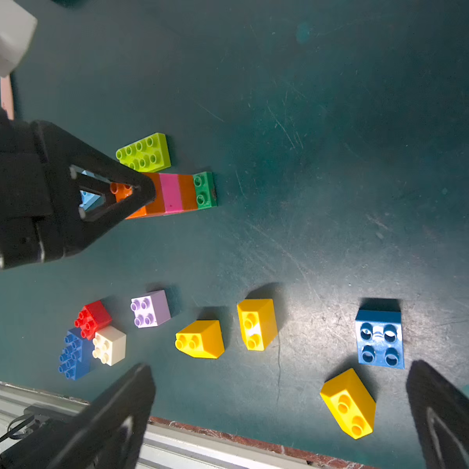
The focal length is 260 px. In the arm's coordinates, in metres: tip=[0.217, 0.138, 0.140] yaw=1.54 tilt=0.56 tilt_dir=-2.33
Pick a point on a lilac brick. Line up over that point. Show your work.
Lilac brick: pixel (150, 308)
Where the gripper would land: (344, 282)
Error right in the picture ~ -0.201 m
Error up in the picture ~ -0.048 m
Picture right, in the arm's axes = (cos(yaw), sin(yaw)) = (cos(1.54), sin(1.54)) = (0.031, 1.000)
Picture up, in the arm's axes = (-sin(yaw), cos(yaw)) = (-1.000, 0.031)
Move = error right * picture right + error up * picture up = -0.201 * (0.031, 1.000) + (-0.048) * (-1.000, 0.031) = (0.042, -0.202) m
Goal = tip + move = (0.217, 0.138) + (0.042, -0.202) = (0.259, -0.064) m
Distance to move = sqrt(0.042**2 + (-0.202)**2) = 0.206 m
Lined up before the move (within 0.02 m)? 0.206 >= 0.02, so no
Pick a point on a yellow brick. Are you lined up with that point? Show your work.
Yellow brick: pixel (348, 399)
Where the gripper would land: (344, 282)
Error right in the picture ~ 0.010 m
Error up in the picture ~ -0.075 m
Picture right, in the arm's axes = (cos(yaw), sin(yaw)) = (cos(1.54), sin(1.54)) = (0.031, 1.000)
Picture up, in the arm's axes = (-sin(yaw), cos(yaw)) = (-1.000, 0.031)
Move = error right * picture right + error up * picture up = 0.010 * (0.031, 1.000) + (-0.075) * (-1.000, 0.031) = (0.075, 0.008) m
Goal = tip + move = (0.217, 0.138) + (0.075, 0.008) = (0.292, 0.146) m
Distance to move = sqrt(0.075**2 + 0.008**2) = 0.075 m
Lined up (within 0.02 m)? 0.075 >= 0.02, so no
